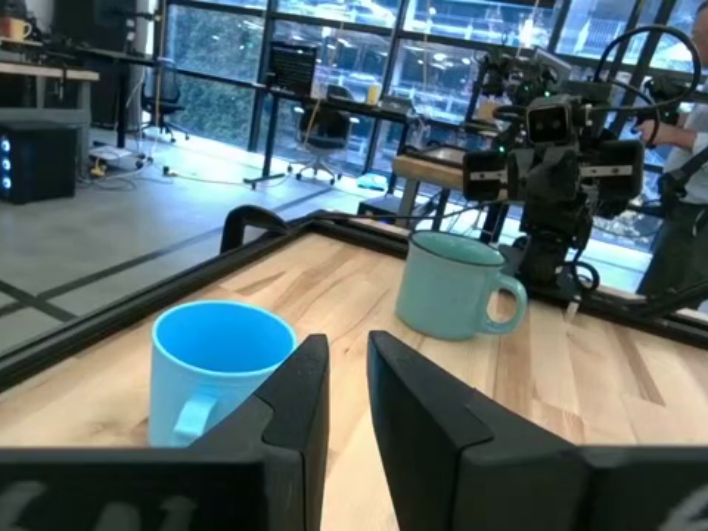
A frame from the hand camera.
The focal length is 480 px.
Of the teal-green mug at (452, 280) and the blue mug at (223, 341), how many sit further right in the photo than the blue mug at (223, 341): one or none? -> one
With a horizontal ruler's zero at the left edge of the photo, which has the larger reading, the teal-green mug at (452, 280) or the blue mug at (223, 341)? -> the teal-green mug
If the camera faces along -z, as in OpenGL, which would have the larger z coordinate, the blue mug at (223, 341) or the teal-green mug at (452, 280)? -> the blue mug
